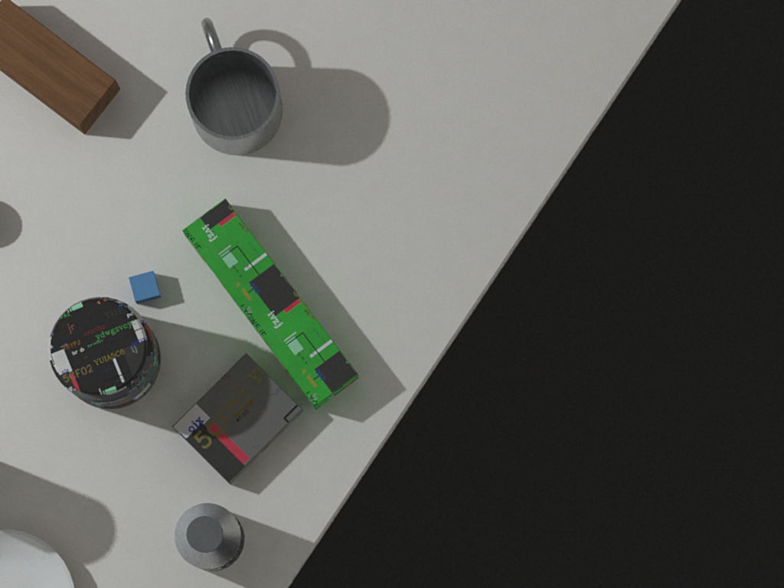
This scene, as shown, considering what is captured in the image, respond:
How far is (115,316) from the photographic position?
8.774 feet

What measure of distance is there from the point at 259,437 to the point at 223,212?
0.20 metres

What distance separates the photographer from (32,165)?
9.239ft

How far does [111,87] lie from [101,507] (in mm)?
365

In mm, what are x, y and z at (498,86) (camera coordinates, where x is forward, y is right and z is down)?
(2824, 94, -183)

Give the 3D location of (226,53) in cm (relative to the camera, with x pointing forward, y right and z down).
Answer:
(274.9, -14.2, -20.7)

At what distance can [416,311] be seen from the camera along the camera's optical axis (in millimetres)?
2802

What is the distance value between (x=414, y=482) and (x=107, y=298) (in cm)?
100.9

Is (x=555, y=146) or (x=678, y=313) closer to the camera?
(x=555, y=146)

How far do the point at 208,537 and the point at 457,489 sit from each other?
3.355 ft

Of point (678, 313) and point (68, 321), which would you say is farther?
point (678, 313)

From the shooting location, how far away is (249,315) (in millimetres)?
2763

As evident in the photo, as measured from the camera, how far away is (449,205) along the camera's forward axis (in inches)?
110.73

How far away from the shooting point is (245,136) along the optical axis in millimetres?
2730

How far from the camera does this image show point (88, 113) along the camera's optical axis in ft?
9.10

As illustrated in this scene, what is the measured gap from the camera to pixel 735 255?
3.67 meters

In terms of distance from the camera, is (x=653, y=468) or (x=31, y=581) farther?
(x=653, y=468)
